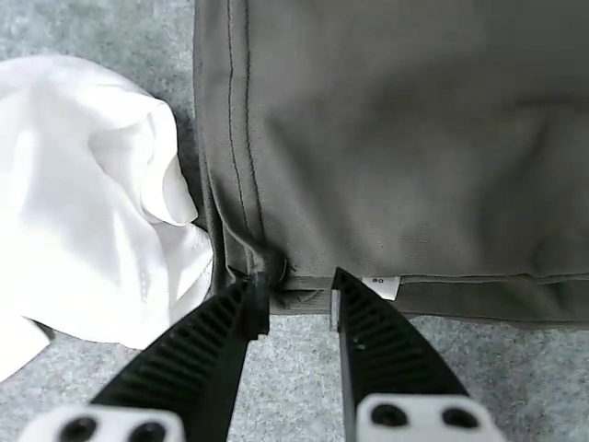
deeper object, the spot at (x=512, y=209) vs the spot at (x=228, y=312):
the spot at (x=512, y=209)
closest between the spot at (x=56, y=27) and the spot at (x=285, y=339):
the spot at (x=56, y=27)
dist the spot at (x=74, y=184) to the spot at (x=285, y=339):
5 inches
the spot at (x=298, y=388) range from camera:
8 inches
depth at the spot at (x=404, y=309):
7 inches
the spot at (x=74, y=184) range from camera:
6 inches
